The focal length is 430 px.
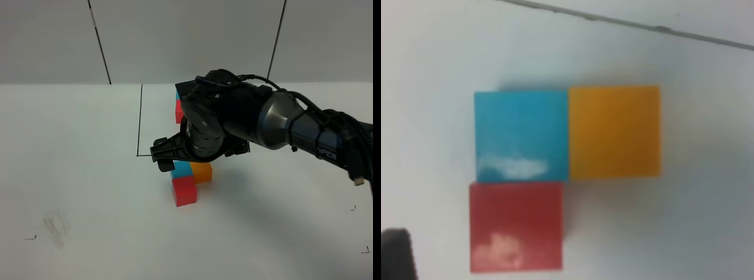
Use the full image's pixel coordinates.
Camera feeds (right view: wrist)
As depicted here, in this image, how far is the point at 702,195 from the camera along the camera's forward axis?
22.4 centimetres

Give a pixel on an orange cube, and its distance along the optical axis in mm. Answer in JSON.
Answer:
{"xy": [615, 132], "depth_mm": 183}

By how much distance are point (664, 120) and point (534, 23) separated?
3.27 inches

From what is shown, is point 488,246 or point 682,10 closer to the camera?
point 488,246

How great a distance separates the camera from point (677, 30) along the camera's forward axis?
0.22 meters

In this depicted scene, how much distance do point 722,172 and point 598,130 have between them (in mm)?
80

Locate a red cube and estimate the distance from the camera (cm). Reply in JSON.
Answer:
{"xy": [516, 227], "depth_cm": 18.0}

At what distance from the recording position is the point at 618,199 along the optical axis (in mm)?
224

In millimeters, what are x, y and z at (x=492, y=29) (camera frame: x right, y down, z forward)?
(-38, -56, 220)

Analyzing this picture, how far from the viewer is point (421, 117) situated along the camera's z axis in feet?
0.73

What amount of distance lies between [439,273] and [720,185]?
0.500 ft

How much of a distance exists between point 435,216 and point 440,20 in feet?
0.33

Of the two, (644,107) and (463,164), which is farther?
(463,164)

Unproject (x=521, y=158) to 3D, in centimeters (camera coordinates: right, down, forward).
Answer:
(-2.0, 0.8, 18.3)

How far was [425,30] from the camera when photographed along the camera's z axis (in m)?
0.22

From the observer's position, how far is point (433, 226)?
0.23 metres

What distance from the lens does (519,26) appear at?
0.22 metres

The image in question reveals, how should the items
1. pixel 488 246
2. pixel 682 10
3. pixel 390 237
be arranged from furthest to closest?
pixel 682 10 > pixel 488 246 > pixel 390 237

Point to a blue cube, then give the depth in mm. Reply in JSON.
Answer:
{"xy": [522, 137], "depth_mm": 183}

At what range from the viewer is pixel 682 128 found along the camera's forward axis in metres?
0.22
